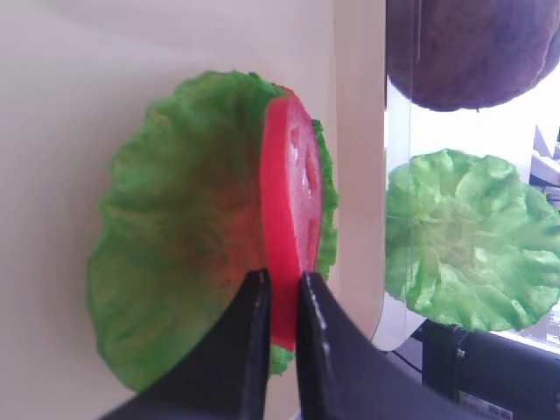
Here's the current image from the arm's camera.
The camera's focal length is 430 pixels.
Kindly provide the distance between the tomato slice near [284, 220] and the surface at [59, 102].
A: 2.4 cm
B: 7.6 cm
C: 4.3 cm
=> B
Looking at this photo, what's the depth of the lettuce near [175, 244]?
A: 24.8 cm
B: 13.2 cm
C: 46.8 cm
=> B
Verify: the surface at [129, 402] has smaller depth from the camera than the tomato slice near [284, 220].
A: Yes
B: No
=> A
What's the z-distance of the surface at [366, 43] from the camera?
A: 4.6 cm
B: 21.2 cm
C: 12.7 cm
D: 7.7 cm
=> B
How far away does the surface at [59, 102] sit from the point where this was shot?
A: 7.9 cm
B: 12.6 cm
=> B
